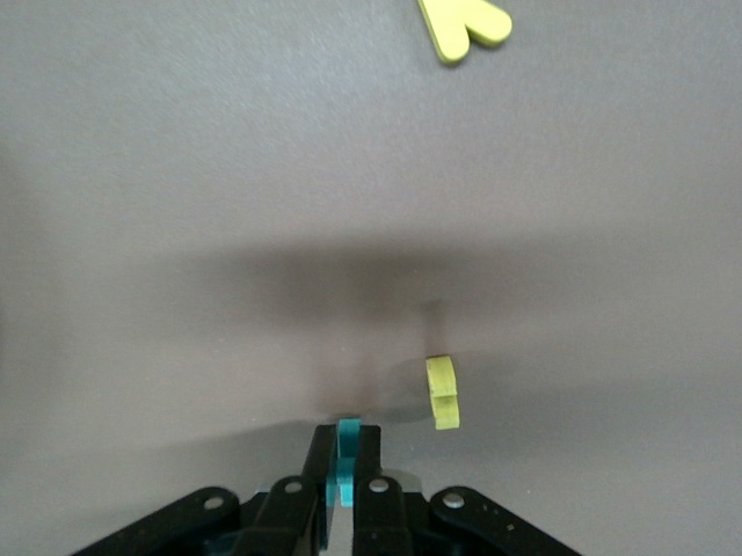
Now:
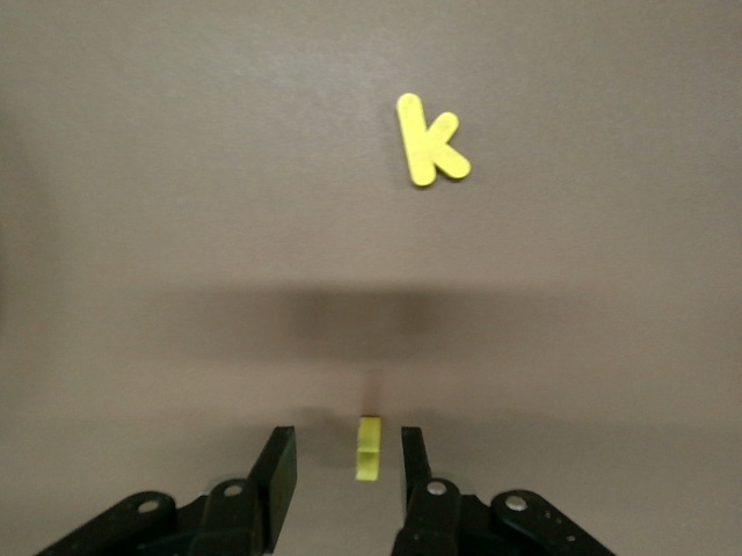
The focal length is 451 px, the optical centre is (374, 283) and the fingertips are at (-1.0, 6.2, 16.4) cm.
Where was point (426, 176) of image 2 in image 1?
[458, 47]
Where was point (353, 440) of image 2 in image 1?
[424, 386]
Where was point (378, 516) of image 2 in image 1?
[463, 467]
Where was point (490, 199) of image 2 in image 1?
[536, 68]
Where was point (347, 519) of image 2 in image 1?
[430, 475]
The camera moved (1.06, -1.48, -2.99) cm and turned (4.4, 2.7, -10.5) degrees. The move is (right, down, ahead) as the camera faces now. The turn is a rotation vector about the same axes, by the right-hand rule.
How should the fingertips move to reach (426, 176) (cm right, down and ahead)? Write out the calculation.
In image 1: (458, 47)
Lens distortion: small
With the camera's turn undone = (458, 47) rotated by (-4.4, -2.7, 10.5) degrees = (470, 108)
Parallax in y = 108 − 176 = -68 px
Pixels from centre = 108 − 283 = -175 px
Depth = (focal length × move down − pixels from centre × move ahead) / parallax = (451 × (-1.48) − (-175) × (-2.99)) / (-68) = (-667.48 − 523.25) / (-68) = -1190.73 / (-68) = 17.5 cm
Right of the camera = (x − centre x) × depth / focal length = (426 − 374) × 17.5 / 451 = 2.0 cm
Down from the camera = (y − centre y) × depth / focal length = (176 − 283) × 17.5 / 451 = -4.2 cm
From the fingertips = (right, down, depth) − fingertips = (2.0, -4.2, 17.5) − (-1.0, 6.2, 16.4) = (3.0, -10.4, 1.1) cm
Between the fingers? no
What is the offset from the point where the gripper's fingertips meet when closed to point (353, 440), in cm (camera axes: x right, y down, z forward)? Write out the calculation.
In image 1: (424, 386)
Lens distortion: small
With the camera's turn undone = (424, 386) rotated by (-4.4, -2.7, 10.5) degrees = (380, 428)
Parallax in x = 380 − 353 = 27 px
Pixels from centre = 380 − 374 = 6 px
Depth = (focal length × move right − pixels from centre × move ahead) / parallax = (451 × 1.06 − 6 × (-2.99)) / 27 = (478.06 − (-17.94)) / 27 = 496 / 27 = 18.4 cm
Right of the camera = (x − centre x) × depth / focal length = (353 − 374) × 18.4 / 451 = -0.9 cm
Down from the camera = (y − centre y) × depth / focal length = (440 − 283) × 18.4 / 451 = 6.4 cm
From the fingertips = (right, down, depth) − fingertips = (-0.9, 6.4, 18.4) − (-1.0, 6.2, 16.4) = (0.1, 0.2, 2.0) cm
Between the fingers? no
